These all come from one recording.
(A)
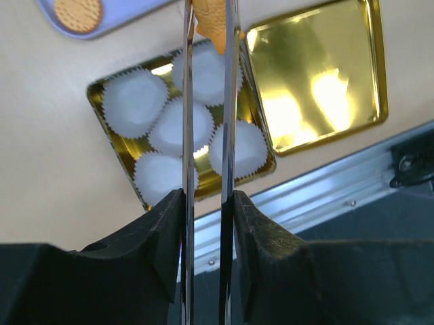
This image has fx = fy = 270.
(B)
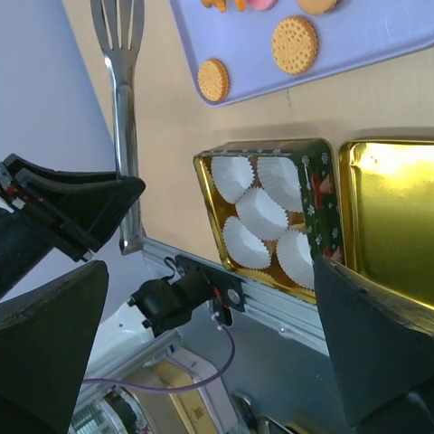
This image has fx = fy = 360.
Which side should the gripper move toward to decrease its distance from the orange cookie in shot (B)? right
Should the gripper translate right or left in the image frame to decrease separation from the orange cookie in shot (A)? left
